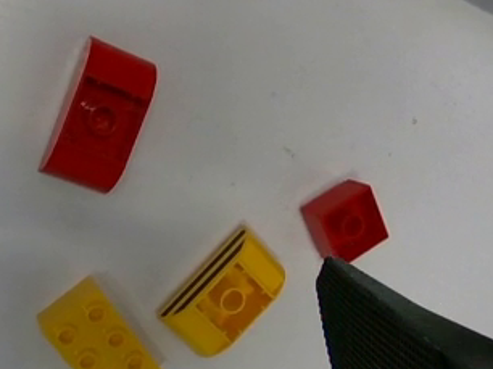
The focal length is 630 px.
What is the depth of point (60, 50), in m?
0.273
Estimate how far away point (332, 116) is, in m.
0.321
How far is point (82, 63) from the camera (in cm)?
26.6
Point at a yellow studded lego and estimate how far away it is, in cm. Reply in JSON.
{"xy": [87, 331], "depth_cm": 28.3}
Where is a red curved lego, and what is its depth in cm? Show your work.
Position in the image: (94, 137)
Opposite edges: (76, 183), (127, 54)
Size in the image = sqrt((127 - 76)^2 + (183 - 54)^2) = 139 px
Actual size: about 5.9 cm
Depth = focal length * actual size / size in the image = 630 * 5.9 / 139 = 26.7 cm
